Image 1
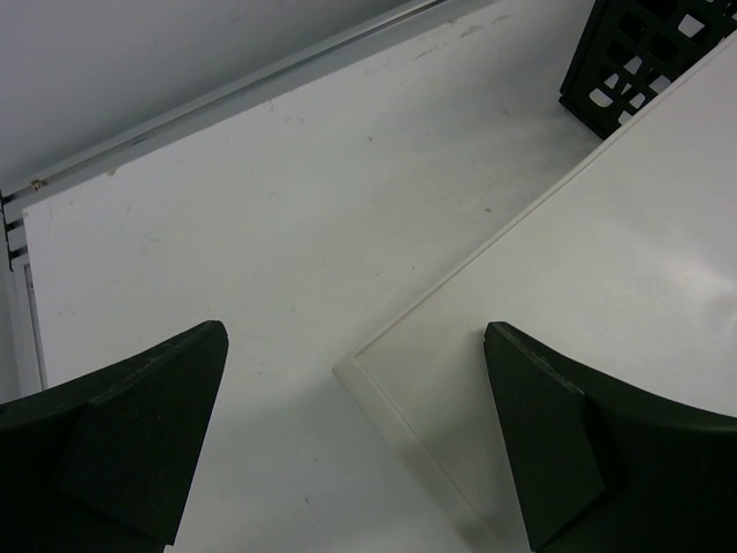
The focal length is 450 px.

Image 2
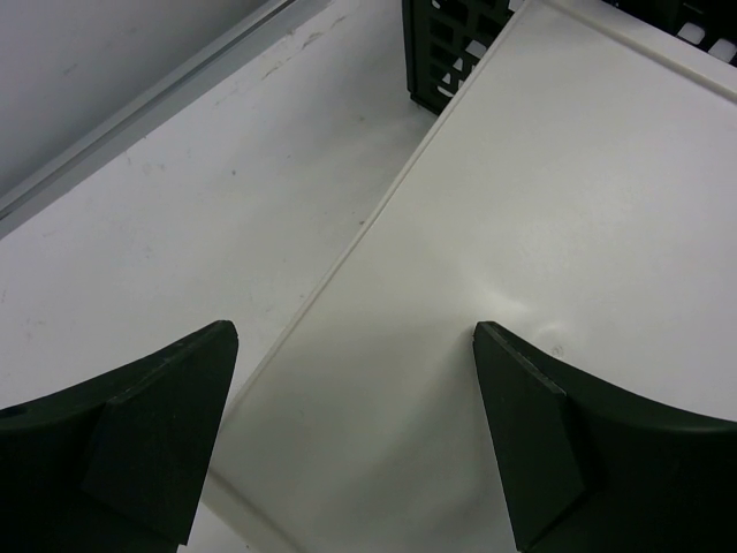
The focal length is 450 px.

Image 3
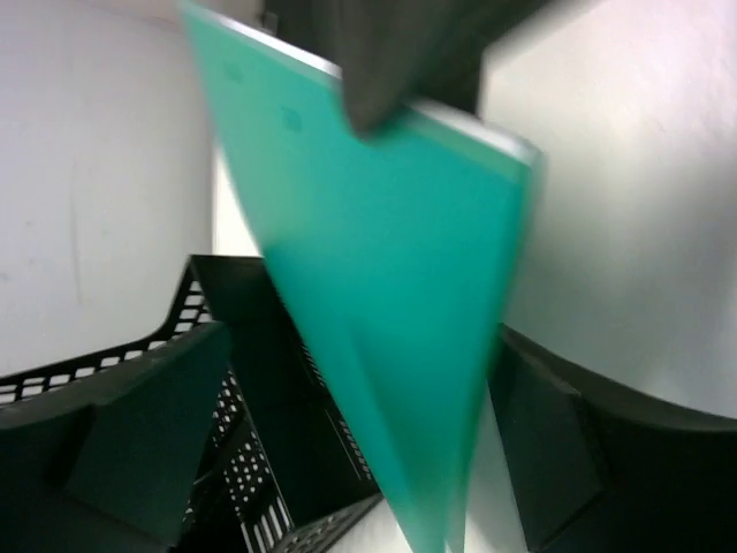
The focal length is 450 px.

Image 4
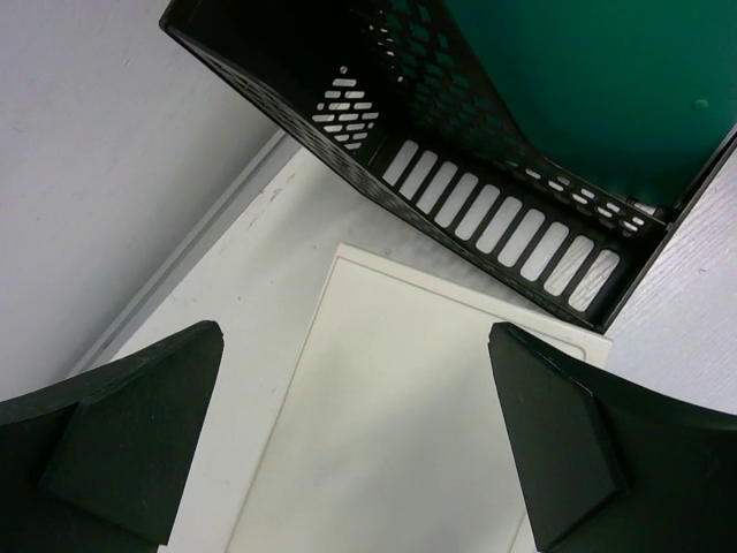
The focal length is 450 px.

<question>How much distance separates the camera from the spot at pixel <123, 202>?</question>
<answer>approximately 19.1 inches</answer>
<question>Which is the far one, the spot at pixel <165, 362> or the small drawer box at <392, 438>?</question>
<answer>the small drawer box at <392, 438></answer>
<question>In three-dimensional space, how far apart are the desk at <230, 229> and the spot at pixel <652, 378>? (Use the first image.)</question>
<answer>approximately 11.9 inches</answer>
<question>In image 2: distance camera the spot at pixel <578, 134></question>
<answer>approximately 6.0 inches</answer>
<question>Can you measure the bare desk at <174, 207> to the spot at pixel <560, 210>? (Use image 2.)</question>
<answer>approximately 11.5 inches</answer>
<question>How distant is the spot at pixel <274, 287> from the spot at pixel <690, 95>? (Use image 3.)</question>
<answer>approximately 13.0 inches</answer>
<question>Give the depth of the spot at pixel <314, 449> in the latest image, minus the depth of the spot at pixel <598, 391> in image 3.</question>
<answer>7.7 inches</answer>
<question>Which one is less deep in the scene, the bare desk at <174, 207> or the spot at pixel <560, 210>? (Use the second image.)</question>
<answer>the spot at pixel <560, 210></answer>
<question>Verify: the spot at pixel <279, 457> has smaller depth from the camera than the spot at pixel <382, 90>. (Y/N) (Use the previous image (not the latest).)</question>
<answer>N</answer>
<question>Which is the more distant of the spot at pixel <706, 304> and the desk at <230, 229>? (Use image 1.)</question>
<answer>the desk at <230, 229></answer>
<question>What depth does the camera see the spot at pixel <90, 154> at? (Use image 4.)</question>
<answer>approximately 16.6 inches</answer>
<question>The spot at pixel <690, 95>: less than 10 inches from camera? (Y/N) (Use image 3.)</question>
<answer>Y</answer>
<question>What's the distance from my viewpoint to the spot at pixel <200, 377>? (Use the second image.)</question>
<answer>approximately 4.8 inches</answer>
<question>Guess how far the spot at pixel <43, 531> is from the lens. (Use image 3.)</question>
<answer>approximately 2.8 inches</answer>
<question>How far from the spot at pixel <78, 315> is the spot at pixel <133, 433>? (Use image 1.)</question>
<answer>approximately 12.8 inches</answer>
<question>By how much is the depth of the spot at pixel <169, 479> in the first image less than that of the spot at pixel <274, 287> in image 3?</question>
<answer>12.1 inches</answer>
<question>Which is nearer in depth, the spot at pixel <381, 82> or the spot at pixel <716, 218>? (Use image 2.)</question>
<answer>the spot at pixel <716, 218></answer>
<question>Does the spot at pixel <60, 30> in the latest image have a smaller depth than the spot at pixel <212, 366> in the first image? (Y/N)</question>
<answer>N</answer>
